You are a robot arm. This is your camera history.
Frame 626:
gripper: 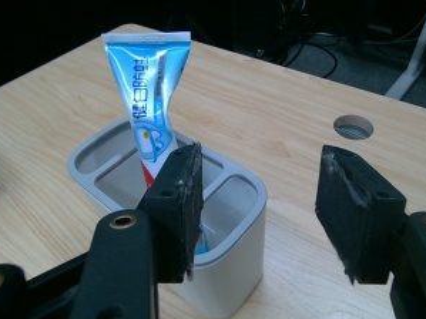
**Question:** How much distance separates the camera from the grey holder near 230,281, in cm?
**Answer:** I'd estimate 20.5 cm.

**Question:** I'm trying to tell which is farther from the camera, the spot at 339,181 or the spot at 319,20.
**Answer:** It would be the spot at 319,20.

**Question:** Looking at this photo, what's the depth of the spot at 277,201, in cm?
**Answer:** Its depth is about 32.4 cm.

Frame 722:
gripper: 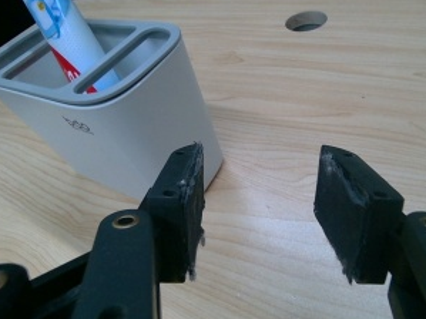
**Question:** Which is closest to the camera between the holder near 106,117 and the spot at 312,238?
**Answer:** That would be the holder near 106,117.

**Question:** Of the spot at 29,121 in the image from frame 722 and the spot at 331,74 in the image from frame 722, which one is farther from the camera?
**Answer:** It would be the spot at 331,74 in the image from frame 722.

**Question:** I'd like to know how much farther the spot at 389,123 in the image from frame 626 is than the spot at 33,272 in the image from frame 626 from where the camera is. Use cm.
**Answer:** 7.5 cm more distance.

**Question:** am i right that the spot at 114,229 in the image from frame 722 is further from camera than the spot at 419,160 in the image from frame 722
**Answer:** no

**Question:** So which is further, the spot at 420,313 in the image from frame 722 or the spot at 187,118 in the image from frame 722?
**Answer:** The spot at 187,118 in the image from frame 722 is deeper.

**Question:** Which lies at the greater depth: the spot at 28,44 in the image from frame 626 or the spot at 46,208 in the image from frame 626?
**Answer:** The more distant is the spot at 28,44 in the image from frame 626.

